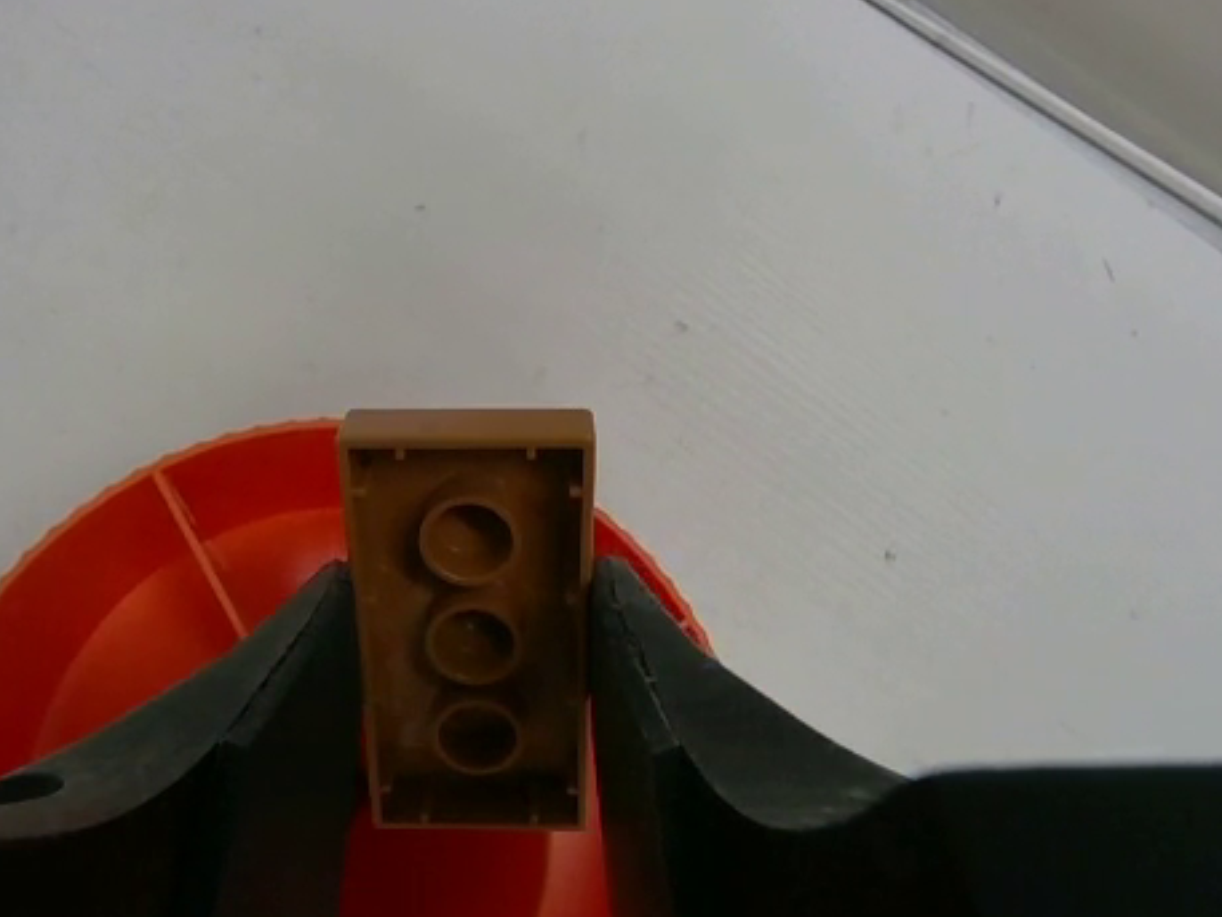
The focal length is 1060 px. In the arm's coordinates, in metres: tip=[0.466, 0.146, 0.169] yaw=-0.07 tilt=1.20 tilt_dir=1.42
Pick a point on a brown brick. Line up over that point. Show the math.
Brown brick: pixel (469, 653)
Where the gripper would land: (479, 588)
Gap right in the image ~ -0.001 m
Gap up in the image ~ -0.009 m
Image right, in the arm's axes = (cos(yaw), sin(yaw)) = (cos(-0.07), sin(-0.07)) = (0.998, -0.070)
Image up, in the arm's axes = (-sin(yaw), cos(yaw)) = (0.070, 0.998)
Move = gap right * image right + gap up * image up = -0.001 * (0.998, -0.070) + (-0.009) * (0.070, 0.998) = (-0.002, -0.009) m
New position = tip + move = (0.466, 0.146) + (-0.002, -0.009) = (0.464, 0.137) m
Distance to move = sqrt((-0.002)**2 + (-0.009)**2) = 0.009 m
Lined up before moving (within 0.02 m)? 0.009 < 0.02, so yes
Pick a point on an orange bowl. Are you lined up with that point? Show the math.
Orange bowl: pixel (110, 632)
Where the gripper would land: (479, 588)
Gap right in the image ~ -0.066 m
Gap up in the image ~ 0.006 m (measured in the arm's xy plane; from this camera angle, the point appears below the landing spot)
Image right, in the arm's axes = (cos(yaw), sin(yaw)) = (cos(-0.07), sin(-0.07)) = (0.998, -0.070)
Image up, in the arm's axes = (-sin(yaw), cos(yaw)) = (0.070, 0.998)
Move = gap right * image right + gap up * image up = -0.066 * (0.998, -0.070) + 0.006 * (0.070, 0.998) = (-0.065, 0.011) m
New position = tip + move = (0.466, 0.146) + (-0.065, 0.011) = (0.401, 0.157) m
Distance to move = sqrt((-0.065)**2 + 0.011**2) = 0.066 m
Lined up (within 0.02 m)? 0.066 >= 0.02, so no
